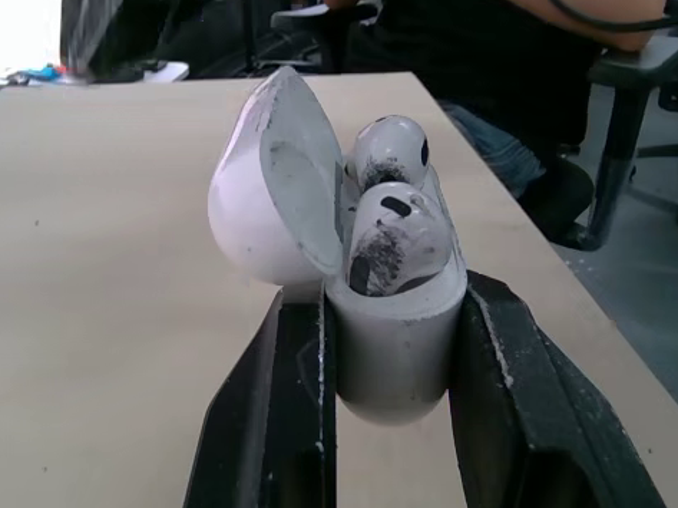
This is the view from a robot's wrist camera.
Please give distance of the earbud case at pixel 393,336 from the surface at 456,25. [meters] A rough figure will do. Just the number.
0.88
